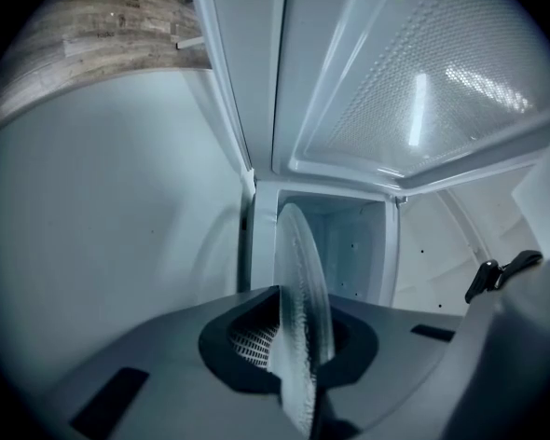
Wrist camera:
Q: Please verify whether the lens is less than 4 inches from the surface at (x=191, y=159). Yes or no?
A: yes
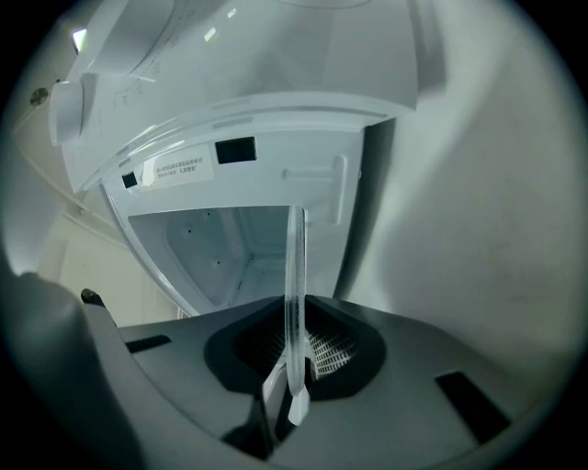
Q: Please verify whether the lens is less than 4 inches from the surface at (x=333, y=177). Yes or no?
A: yes
